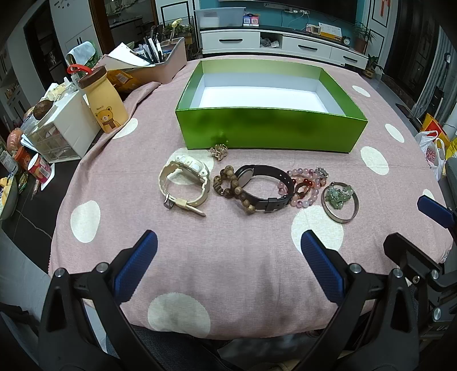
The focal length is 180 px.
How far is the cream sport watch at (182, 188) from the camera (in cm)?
20.4
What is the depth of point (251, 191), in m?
0.219
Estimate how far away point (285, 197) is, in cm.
18.6
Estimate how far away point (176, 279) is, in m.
0.163
